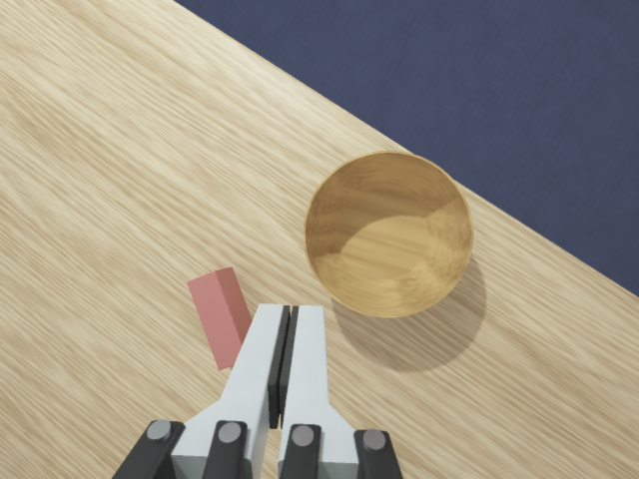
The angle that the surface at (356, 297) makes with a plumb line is 19 deg.
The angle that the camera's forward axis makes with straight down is 8 deg.
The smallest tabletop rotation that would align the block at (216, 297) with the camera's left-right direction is 69 deg.
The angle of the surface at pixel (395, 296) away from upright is 26 deg.
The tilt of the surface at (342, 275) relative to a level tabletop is 59 deg.
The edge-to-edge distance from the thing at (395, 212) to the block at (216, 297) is 58 millimeters.
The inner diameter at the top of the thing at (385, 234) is 83 millimeters.
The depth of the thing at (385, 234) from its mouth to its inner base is 34 millimeters.
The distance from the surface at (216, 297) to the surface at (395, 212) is 120 millimeters.
